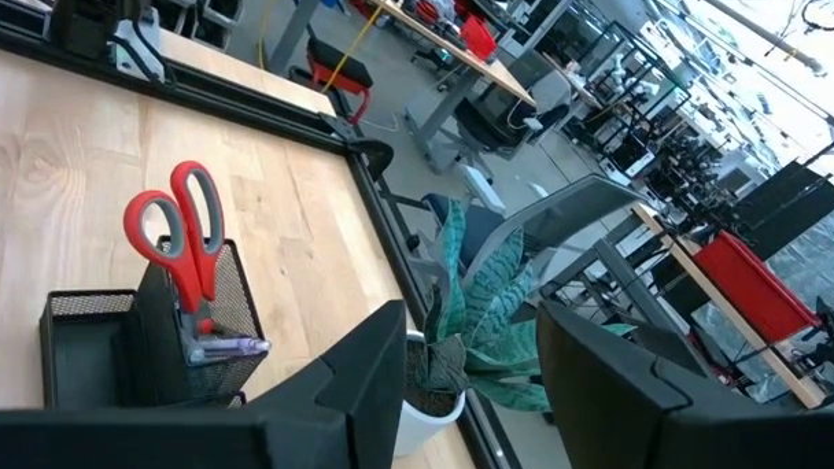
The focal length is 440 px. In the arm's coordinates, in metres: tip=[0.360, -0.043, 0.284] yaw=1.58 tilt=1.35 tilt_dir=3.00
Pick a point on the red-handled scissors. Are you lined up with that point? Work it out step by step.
Red-handled scissors: pixel (187, 261)
Spot straight below the gripper: below the picture
Error right in the picture ≈ -0.081 m
Error up in the picture ≈ 0.153 m
Picture right, in the arm's axes = (cos(yaw), sin(yaw)) = (cos(1.58), sin(1.58)) = (-0.009, 1.000)
Picture up, in the arm's axes = (-sin(yaw), cos(yaw)) = (-1.000, -0.009)
Move = error right × picture right + error up × picture up = -0.081 × (-0.009, 1.000) + 0.153 × (-1.000, -0.009) = (-0.152, -0.082) m
Target = tip + move = (0.360, -0.043) + (-0.152, -0.082) = (0.208, -0.125) m
Distance to move = √((-0.152)² + (-0.082)²) = 0.173 m
Lined up (within 0.02 m)? 0.173 ≥ 0.02, so no
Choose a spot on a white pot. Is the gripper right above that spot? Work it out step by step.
White pot: pixel (419, 425)
Spot straight below the gripper: below the picture
Error right in the picture ≈ 0.142 m
Error up in the picture ≈ 0.140 m
Picture right, in the arm's axes = (cos(yaw), sin(yaw)) = (cos(1.58), sin(1.58)) = (-0.009, 1.000)
Picture up, in the arm's axes = (-sin(yaw), cos(yaw)) = (-1.000, -0.009)
Move = error right × picture right + error up × picture up = 0.142 × (-0.009, 1.000) + 0.140 × (-1.000, -0.009) = (-0.141, 0.141) m
Target = tip + move = (0.360, -0.043) + (-0.141, 0.141) = (0.219, 0.098) m
Distance to move = √((-0.141)² + 0.141²) = 0.199 m
Lined up (within 0.02 m)? 0.199 ≥ 0.02, so no
